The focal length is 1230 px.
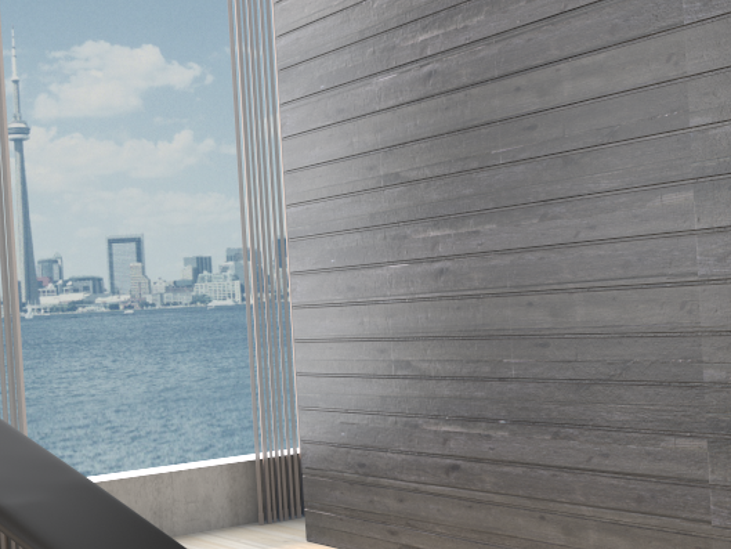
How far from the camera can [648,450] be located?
10.3 feet

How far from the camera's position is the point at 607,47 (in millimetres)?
3227

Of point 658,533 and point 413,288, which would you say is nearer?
point 658,533

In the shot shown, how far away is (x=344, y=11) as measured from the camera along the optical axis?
14.0ft

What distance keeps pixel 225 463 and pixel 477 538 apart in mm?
1585

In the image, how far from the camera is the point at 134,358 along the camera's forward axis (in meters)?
33.5

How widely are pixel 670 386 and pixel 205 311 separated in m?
31.0

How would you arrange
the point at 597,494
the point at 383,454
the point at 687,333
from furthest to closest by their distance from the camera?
the point at 383,454 > the point at 597,494 > the point at 687,333

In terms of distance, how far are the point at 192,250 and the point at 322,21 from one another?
97.1ft

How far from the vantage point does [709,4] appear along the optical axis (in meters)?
2.93

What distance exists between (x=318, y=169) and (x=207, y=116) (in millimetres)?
29875

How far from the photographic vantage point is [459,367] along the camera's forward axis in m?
3.79

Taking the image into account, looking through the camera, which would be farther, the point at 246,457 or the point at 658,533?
the point at 246,457

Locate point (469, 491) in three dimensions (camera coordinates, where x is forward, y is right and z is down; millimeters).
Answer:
(3775, 322, 674)

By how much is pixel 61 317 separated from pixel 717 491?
3174cm

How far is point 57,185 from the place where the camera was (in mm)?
33492

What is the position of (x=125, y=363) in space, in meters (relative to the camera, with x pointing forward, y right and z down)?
(33.45, -6.46, 2.39)

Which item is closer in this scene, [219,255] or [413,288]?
[413,288]

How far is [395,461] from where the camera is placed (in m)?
4.10

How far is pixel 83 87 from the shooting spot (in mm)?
33593

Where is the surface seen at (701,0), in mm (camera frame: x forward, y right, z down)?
(2952, 814, -664)

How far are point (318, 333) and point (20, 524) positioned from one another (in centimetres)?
199

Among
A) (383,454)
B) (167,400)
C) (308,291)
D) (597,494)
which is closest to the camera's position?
(597,494)
